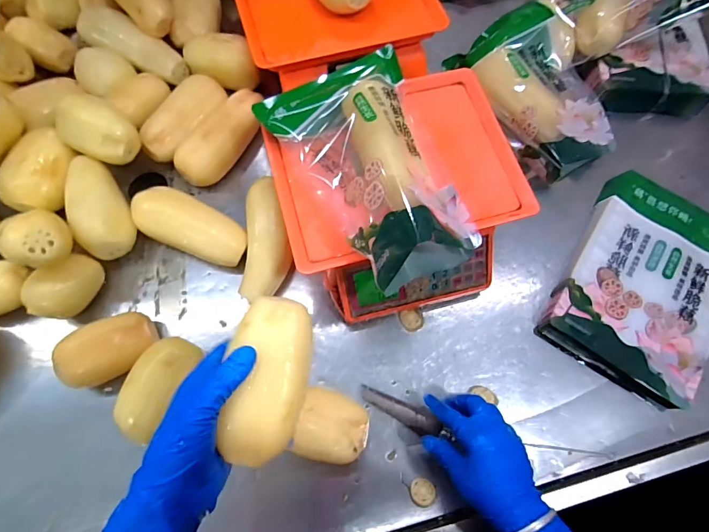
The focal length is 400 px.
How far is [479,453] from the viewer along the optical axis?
0.401 meters

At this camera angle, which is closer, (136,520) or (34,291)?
(136,520)

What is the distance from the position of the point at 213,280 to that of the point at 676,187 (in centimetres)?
82.6

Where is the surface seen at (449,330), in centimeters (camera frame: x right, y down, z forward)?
(13.2, 9.1, 55.2)

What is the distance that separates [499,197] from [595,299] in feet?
0.679

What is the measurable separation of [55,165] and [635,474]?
846mm

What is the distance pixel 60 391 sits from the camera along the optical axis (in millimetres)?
519

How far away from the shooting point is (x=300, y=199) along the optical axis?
48.1 cm

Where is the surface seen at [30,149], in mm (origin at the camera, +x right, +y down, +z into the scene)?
(-445, -160, 563)

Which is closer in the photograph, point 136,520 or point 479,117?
point 136,520

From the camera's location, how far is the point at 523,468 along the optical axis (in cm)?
40.2

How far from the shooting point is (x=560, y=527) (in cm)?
35.8

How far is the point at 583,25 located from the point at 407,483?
72.7 cm

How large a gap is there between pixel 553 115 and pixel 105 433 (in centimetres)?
74.1

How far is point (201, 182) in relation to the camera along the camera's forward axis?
1.939ft

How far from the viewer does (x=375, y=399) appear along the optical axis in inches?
20.49

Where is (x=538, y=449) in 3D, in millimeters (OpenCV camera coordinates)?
(233, 232, 500)

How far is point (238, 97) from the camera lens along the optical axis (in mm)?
613

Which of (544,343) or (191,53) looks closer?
(544,343)

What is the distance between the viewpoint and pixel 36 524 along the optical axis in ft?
1.575

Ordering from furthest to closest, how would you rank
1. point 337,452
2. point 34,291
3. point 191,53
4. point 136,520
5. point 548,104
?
point 191,53, point 548,104, point 34,291, point 337,452, point 136,520

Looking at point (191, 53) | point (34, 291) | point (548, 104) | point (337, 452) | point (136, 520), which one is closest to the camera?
point (136, 520)

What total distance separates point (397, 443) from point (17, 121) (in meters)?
0.682
